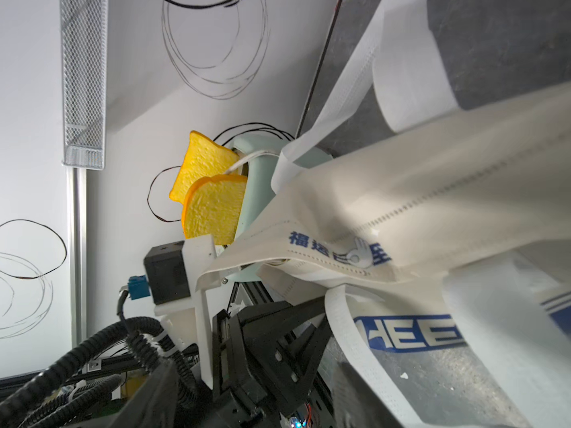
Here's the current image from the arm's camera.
Prompt: From where the camera is, is the white handle at x=502, y=349 the more distant one compared to the surface at x=232, y=208?
(1) No (2) Yes
Response: 1

Prompt: Quick check: how far is the surface at x=51, y=134 from the surface at x=547, y=57?
(1) 61.7 centimeters (2) 43.6 centimeters
Response: 1

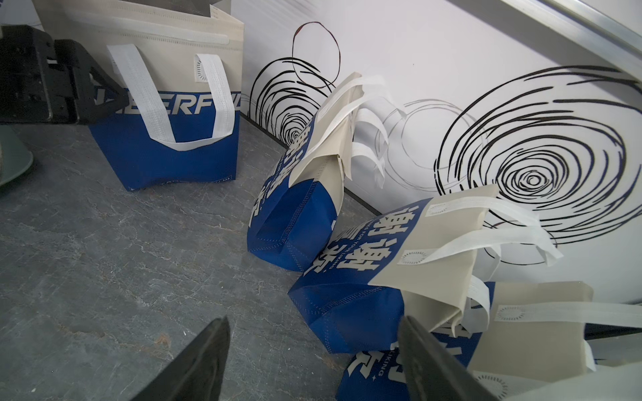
Prompt: From where the camera is, is the surface at x=49, y=135 the more distant one compared to the surface at x=138, y=292?
(1) No (2) Yes
Response: 2

Prompt: Quick check: how far is the surface at x=200, y=263 from the surface at x=535, y=103?
(1) 58.9 centimeters (2) 30.5 centimeters
Response: 1

